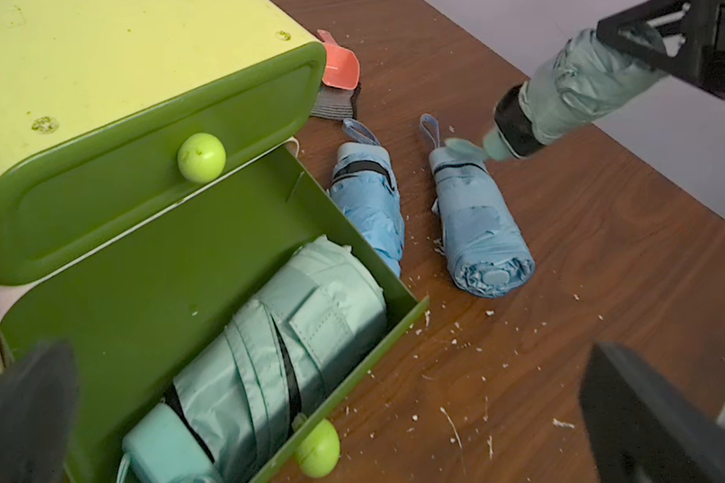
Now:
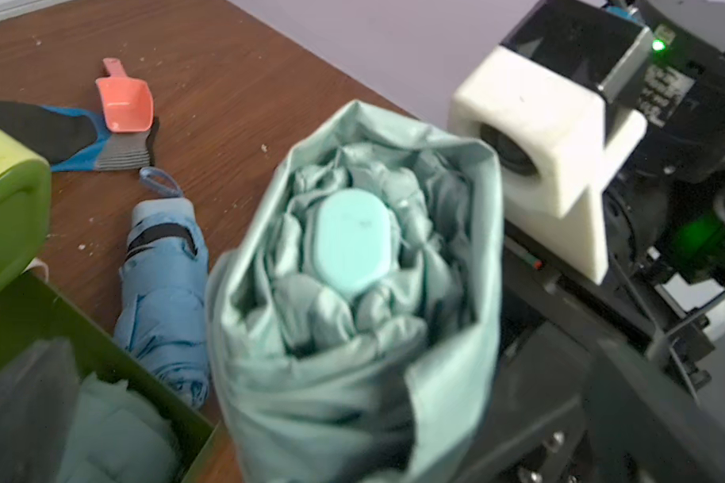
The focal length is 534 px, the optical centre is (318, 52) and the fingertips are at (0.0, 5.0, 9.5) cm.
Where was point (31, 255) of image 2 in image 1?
[298, 125]
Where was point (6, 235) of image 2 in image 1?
[291, 98]
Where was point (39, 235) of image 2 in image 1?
[306, 110]
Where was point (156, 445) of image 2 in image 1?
[371, 299]
